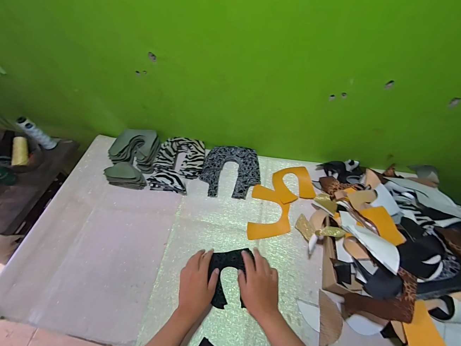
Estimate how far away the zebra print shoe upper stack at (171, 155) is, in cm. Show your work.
Edges: (154, 160), (204, 160)
True size ≈ 17.6 cm
Size in pixels = 204 − 154 = 50 px
Focal length ≈ 210 px
Distance from the camera = focal length × true size / size in pixels = 210 × 17.6 / 50 = 73.9 cm
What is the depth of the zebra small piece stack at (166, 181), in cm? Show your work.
Edges: (146, 179), (184, 185)
True size ≈ 12.5 cm
Size in pixels = √((184 − 146)² + (185 − 179)²) = 38 px
Distance from the camera = focal length × true size / size in pixels = 210 × 12.5 / 38 = 69.1 cm
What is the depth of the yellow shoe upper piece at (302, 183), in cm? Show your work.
Edges: (274, 191), (311, 180)
True size ≈ 12.1 cm
Size in pixels = √((311 − 274)² + (191 − 180)²) = 39 px
Distance from the camera = focal length × true size / size in pixels = 210 × 12.1 / 39 = 65.2 cm
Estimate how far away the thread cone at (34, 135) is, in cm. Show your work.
Edges: (17, 118), (54, 148)
True size ≈ 17.5 cm
Size in pixels = √((54 − 17)² + (148 − 118)²) = 48 px
Distance from the camera = focal length × true size / size in pixels = 210 × 17.5 / 48 = 76.6 cm
